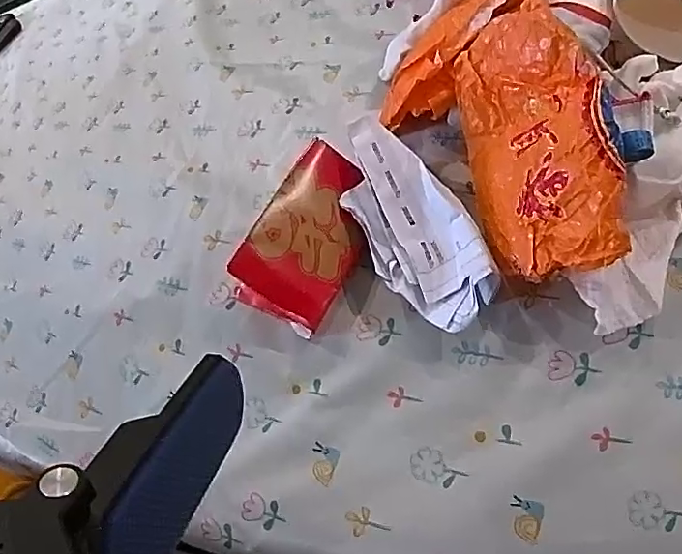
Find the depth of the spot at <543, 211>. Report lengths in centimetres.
It's about 24.4 centimetres away.
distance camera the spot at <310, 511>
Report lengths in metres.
I'd estimate 0.268 metres.
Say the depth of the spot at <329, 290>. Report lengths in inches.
Looks like 12.0 inches.
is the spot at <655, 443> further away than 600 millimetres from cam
Nope
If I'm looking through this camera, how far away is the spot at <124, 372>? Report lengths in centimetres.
Looks like 34.9 centimetres.
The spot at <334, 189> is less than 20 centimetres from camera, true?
Nope
